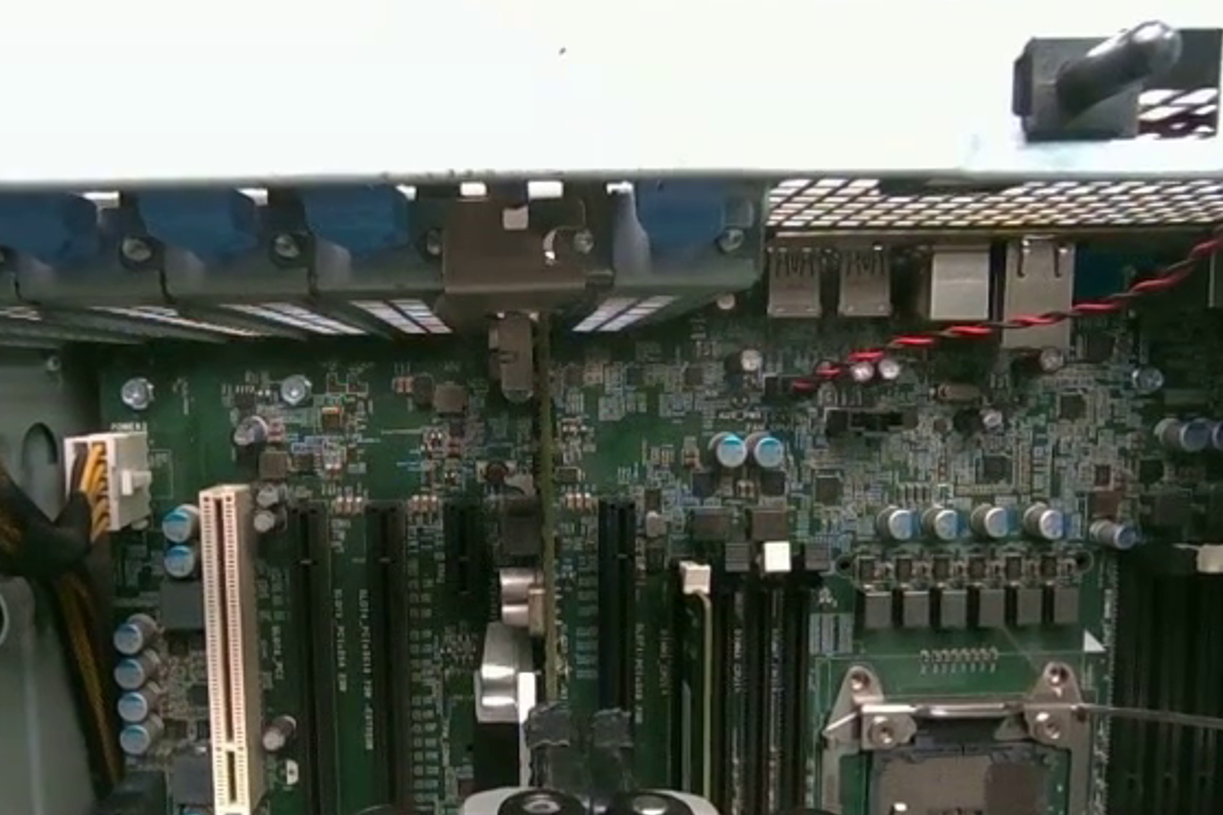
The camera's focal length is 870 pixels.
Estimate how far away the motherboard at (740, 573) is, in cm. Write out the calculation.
Actual size ≈ 27.4 cm
Edges: (117, 562), (1117, 581)
Size in pixels = √((1117 − 117)² + (581 − 562)²) = 1000 px
Distance = focal length × actual size / size in pixels = 870 × 27.4 / 1000 = 23.8 cm
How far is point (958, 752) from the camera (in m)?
0.238
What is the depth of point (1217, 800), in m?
0.242
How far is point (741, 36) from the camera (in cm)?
7.7
